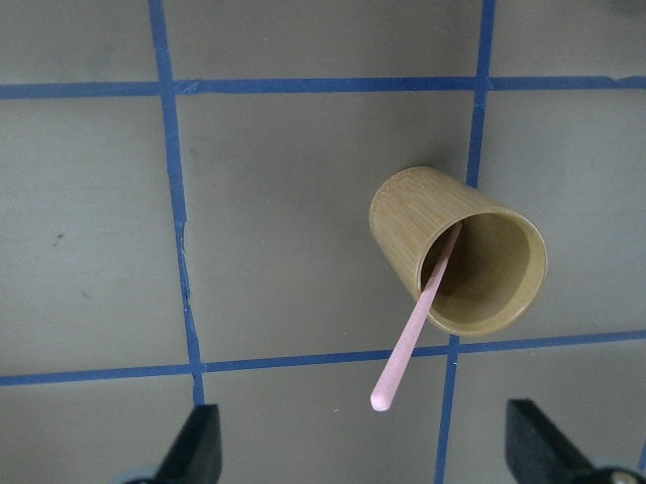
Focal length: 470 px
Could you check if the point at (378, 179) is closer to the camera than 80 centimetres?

Yep.

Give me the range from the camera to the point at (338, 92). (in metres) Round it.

0.35 metres.

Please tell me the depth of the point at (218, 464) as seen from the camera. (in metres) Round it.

0.14 metres.

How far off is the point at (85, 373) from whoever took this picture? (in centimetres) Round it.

40 centimetres.

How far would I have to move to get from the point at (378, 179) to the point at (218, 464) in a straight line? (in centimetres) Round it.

27 centimetres.

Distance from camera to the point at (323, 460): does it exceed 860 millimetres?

Nope.

